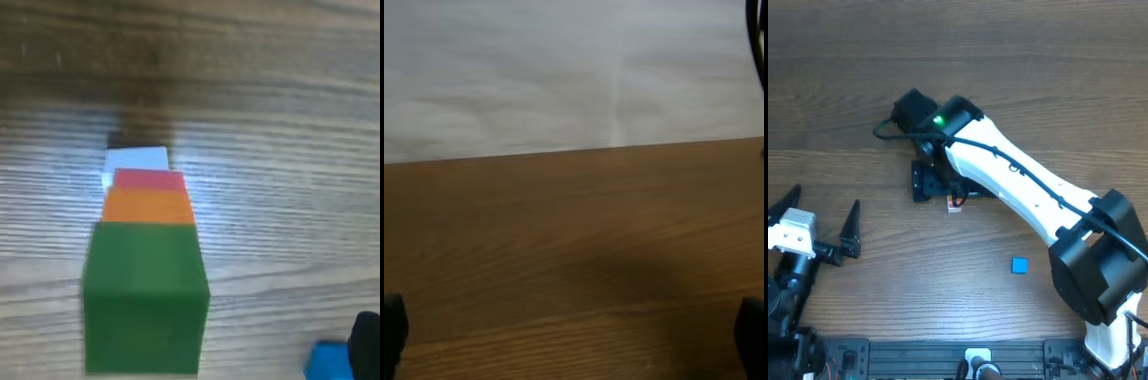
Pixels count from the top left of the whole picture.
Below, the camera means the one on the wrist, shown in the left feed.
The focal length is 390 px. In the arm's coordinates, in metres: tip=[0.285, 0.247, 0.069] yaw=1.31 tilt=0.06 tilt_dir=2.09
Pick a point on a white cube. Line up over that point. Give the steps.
White cube: at (134, 159)
Going straight down, the gripper lands at: (159, 329)
Error right in the image ≈ -0.009 m
Error up in the image ≈ 0.018 m
Image right, in the arm's axes = (cos(yaw), sin(yaw)) = (cos(1.31), sin(1.31)) = (0.258, 0.966)
Image up, in the arm's axes = (-sin(yaw), cos(yaw)) = (-0.966, 0.258)
Move = error right * image right + error up * image up = -0.009 * (0.258, 0.966) + 0.018 * (-0.966, 0.258) = (-0.020, -0.004) m
Goal = tip + move = (0.285, 0.247) + (-0.020, -0.004) = (0.265, 0.243) m
Distance to move = sqrt((-0.020)^2 + (-0.004)^2) = 0.02040 m
Lined up to begin with (within 0.02 m)? 0.02040 >= 0.02, so no
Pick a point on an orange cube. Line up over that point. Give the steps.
Orange cube: at (148, 206)
Going straight down, the gripper lands at: (159, 329)
Error right in the image ≈ -0.004 m
Error up in the image ≈ 0.025 m
Image right, in the arm's axes = (cos(yaw), sin(yaw)) = (cos(1.31), sin(1.31)) = (0.258, 0.966)
Image up, in the arm's axes = (-sin(yaw), cos(yaw)) = (-0.966, 0.258)
Move = error right * image right + error up * image up = -0.004 * (0.258, 0.966) + 0.025 * (-0.966, 0.258) = (-0.025, 0.003) m
Goal = tip + move = (0.285, 0.247) + (-0.025, 0.003) = (0.260, 0.250) m
Distance to move = sqrt((-0.025)^2 + 0.003^2) = 0.025 m
Lined up to begin with (within 0.02 m)? 0.025 >= 0.02, so no
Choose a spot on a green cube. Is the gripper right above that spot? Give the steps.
Green cube: at (144, 296)
Going straight down, the gripper lands at: (159, 329)
Error right in the image ≈ -0.004 m
Error up in the image ≈ 0.021 m
Image right, in the arm's axes = (cos(yaw), sin(yaw)) = (cos(1.31), sin(1.31)) = (0.258, 0.966)
Image up, in the arm's axes = (-sin(yaw), cos(yaw)) = (-0.966, 0.258)
Move = error right * image right + error up * image up = -0.004 * (0.258, 0.966) + 0.021 * (-0.966, 0.258) = (-0.021, 0.002) m
Goal = tip + move = (0.285, 0.247) + (-0.021, 0.002) = (0.264, 0.249) m
Distance to move = sqrt((-0.021)^2 + 0.002^2) = 0.021 m
Lined up (within 0.02 m)? 0.021 >= 0.02, so no
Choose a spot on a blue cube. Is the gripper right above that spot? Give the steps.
Blue cube: at (328, 375)
Going straight down, the gripper lands at: (159, 329)
Error right in the image ≈ 0.098 m
Error up in the image ≈ -0.104 m
Image right, in the arm's axes = (cos(yaw), sin(yaw)) = (cos(1.31), sin(1.31)) = (0.258, 0.966)
Image up, in the arm's axes = (-sin(yaw), cos(yaw)) = (-0.966, 0.258)
Move = error right * image right + error up * image up = 0.098 * (0.258, 0.966) + (-0.104) * (-0.966, 0.258) = (0.126, 0.068) m
Goal = tip + move = (0.285, 0.247) + (0.126, 0.068) = (0.411, 0.315) m
Distance to move = sqrt(0.126^2 + 0.068^2) = 0.143 m
Lined up (within 0.02 m)? 0.143 >= 0.02, so no
